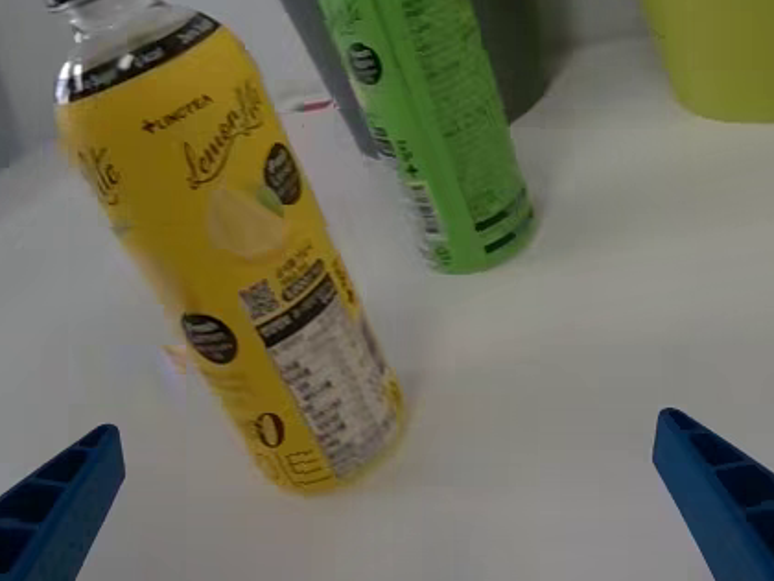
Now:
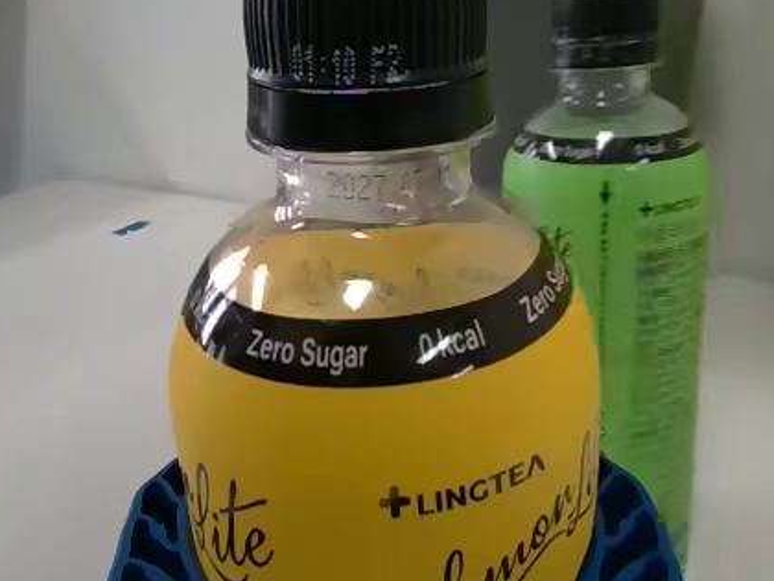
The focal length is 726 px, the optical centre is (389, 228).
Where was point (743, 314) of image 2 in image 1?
[614, 72]
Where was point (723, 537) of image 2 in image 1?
[564, 214]
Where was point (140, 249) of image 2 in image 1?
hidden
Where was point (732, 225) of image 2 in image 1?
[602, 4]
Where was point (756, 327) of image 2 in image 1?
[621, 78]
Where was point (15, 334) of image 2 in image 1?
[49, 242]
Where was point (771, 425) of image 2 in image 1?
[616, 139]
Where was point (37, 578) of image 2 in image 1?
[97, 363]
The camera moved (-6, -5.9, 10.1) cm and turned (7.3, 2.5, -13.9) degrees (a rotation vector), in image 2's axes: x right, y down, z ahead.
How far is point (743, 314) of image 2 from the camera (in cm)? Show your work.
Same point in image 1: (614, 72)
Lens distortion: small
Corrected for the turn = (614, 72) rotated by (-7.3, -2.5, 13.9) degrees = (596, 220)
Disparity in x = 596 - 743 = -147 px
Pixels from centre = 596 - 389 = 207 px
Depth = (focal length * move right - pixels from centre * move ahead) / disparity = (726 * (-6) - 207 * 10.1) / (-147) = (-4356 - 2090.7) / (-147) = -6446.7 / (-147) = 43.9 cm
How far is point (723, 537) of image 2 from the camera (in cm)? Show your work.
Same point in image 1: (564, 214)
Lens distortion: small
Corrected for the turn = (564, 214) rotated by (-7.3, -2.5, 13.9) degrees = (520, 344)
Disparity in x = 520 - 723 = -203 px
Pixels from centre = 520 - 389 = 131 px
Depth = (focal length * move right - pixels from centre * move ahead) / disparity = (726 * (-6) - 131 * 10.1) / (-203) = (-4356 - 1323.1) / (-203) = -5679.1 / (-203) = 28.0 cm
